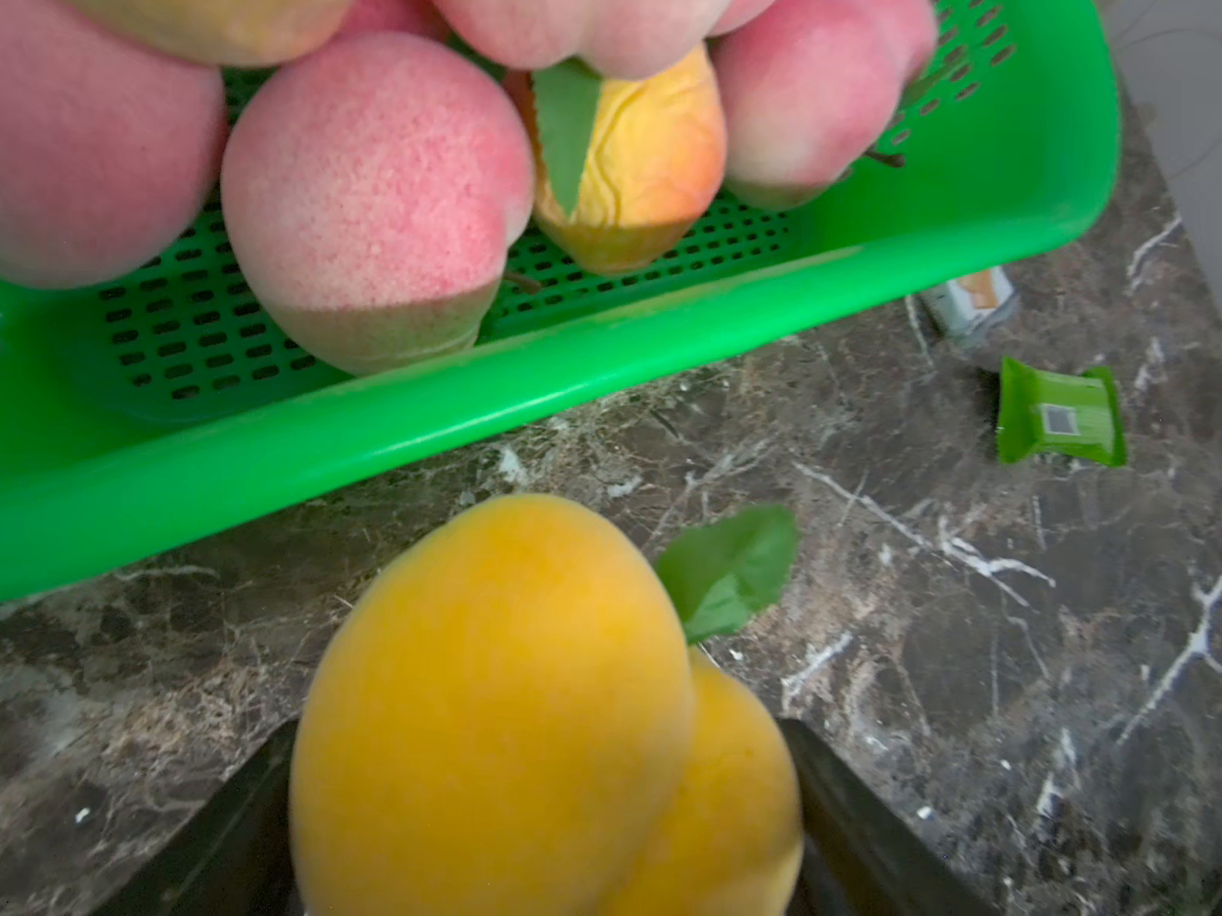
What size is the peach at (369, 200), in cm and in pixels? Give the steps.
True span ≈ 7.6 cm
Endpoints: (303, 346), (440, 44)
Span in pixels = √((440 − 303)² + (346 − 44)²) = 332 px
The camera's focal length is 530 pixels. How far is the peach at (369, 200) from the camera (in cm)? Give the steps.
Depth = focal length × true span / span in pixels = 530 × 7.6 / 332 = 12.1 cm
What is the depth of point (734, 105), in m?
0.186
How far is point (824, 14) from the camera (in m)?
0.171
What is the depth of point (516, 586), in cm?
7.2
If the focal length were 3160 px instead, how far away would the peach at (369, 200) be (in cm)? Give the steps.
Depth = focal length × true span / span in pixels = 3160 × 7.6 / 332 = 72.3 cm
